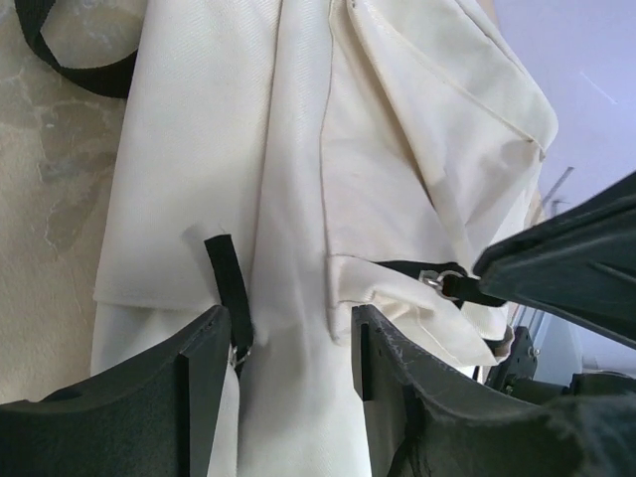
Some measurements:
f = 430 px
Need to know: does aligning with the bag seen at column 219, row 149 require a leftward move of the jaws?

yes

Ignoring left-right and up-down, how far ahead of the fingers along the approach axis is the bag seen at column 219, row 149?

6.6 cm

